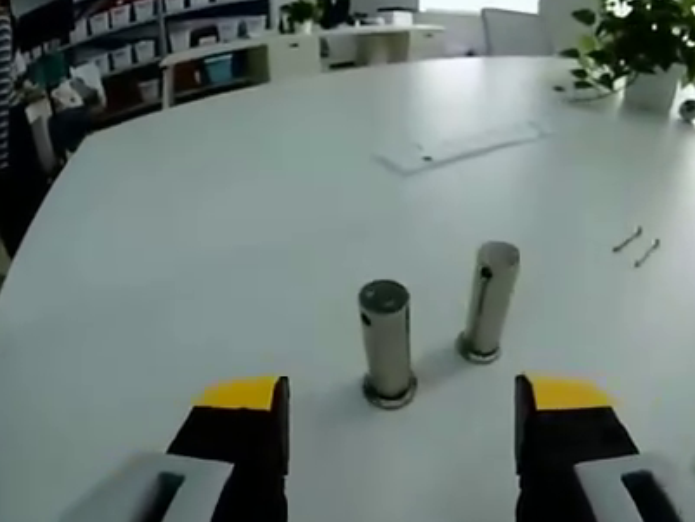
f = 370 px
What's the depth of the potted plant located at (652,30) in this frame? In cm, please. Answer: Somewhere near 45.3 cm.
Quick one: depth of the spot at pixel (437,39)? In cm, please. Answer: Roughly 275.3 cm.
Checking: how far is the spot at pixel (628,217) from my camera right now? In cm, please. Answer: Maybe 26.5 cm.
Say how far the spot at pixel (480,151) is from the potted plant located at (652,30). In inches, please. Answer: Looks like 23.5 in.
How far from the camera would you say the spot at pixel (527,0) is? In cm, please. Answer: Roughly 226.8 cm.
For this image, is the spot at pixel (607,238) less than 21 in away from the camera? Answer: yes
